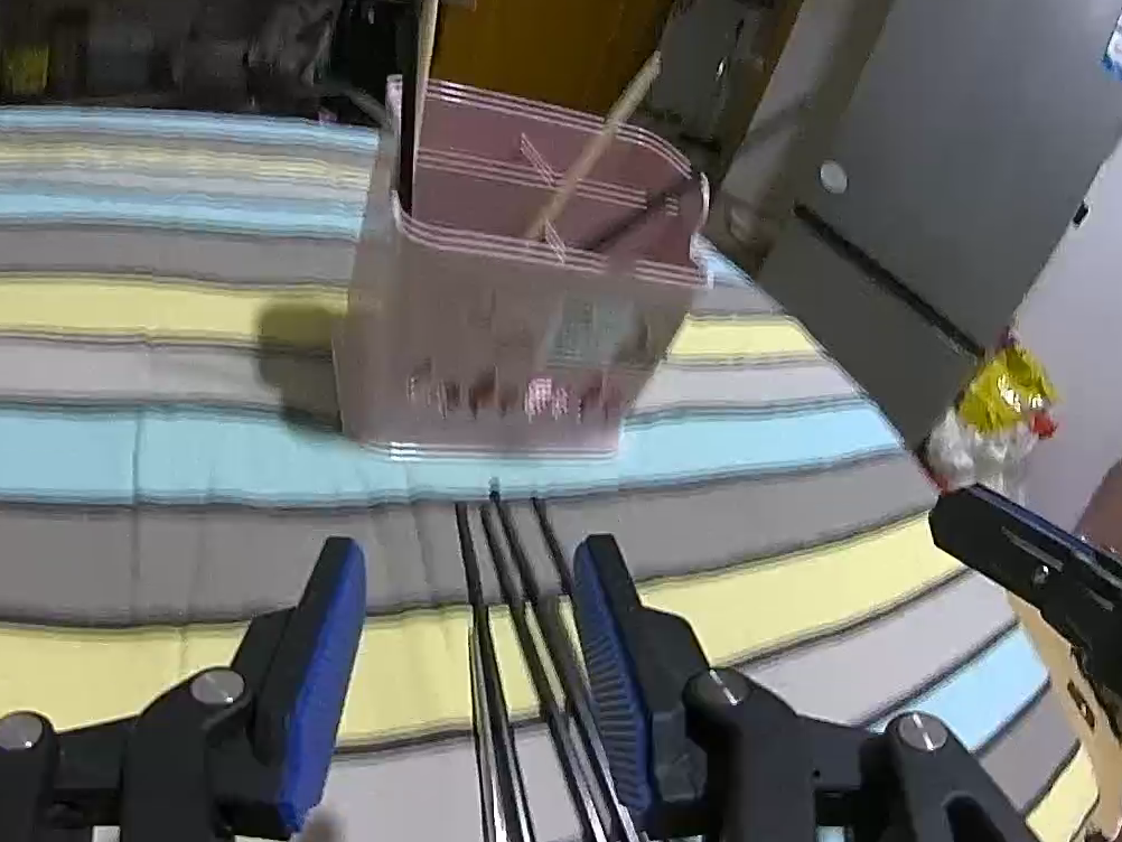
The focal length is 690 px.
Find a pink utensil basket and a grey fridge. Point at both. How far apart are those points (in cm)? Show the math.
Pink utensil basket: pixel (477, 338), depth ≈ 28.0 cm
Grey fridge: pixel (1000, 85), depth ≈ 83.6 cm
Difference in the image plane ≈ 103.4 cm
Depth difference = 83.6 - 28.0 = 55.6 cm
Straight-line distance = sqrt(difference in the image plane^2 + depth difference^2) = sqrt(103.4^2 + 55.6^2) = 117.4 cm
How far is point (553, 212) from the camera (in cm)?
29.4
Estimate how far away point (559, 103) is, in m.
1.973
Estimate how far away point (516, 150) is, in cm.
32.4
